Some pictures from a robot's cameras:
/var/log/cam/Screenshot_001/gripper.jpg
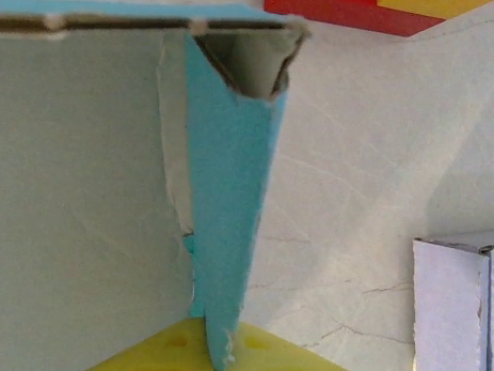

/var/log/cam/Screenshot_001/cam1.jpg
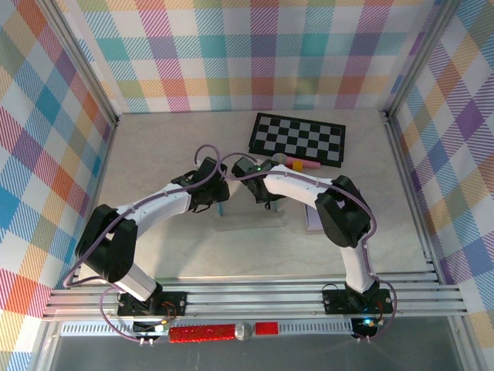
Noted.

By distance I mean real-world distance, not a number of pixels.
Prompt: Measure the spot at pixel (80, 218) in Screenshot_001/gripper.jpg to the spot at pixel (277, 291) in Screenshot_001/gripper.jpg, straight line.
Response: 7.3cm.

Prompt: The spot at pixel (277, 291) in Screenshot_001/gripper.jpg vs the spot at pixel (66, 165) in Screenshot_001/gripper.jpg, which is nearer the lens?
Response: The spot at pixel (66, 165) in Screenshot_001/gripper.jpg.

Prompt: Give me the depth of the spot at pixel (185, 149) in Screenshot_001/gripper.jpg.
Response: 13.7cm.

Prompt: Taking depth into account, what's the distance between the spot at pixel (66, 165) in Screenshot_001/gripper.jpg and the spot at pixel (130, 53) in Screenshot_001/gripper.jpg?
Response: 4.1cm.

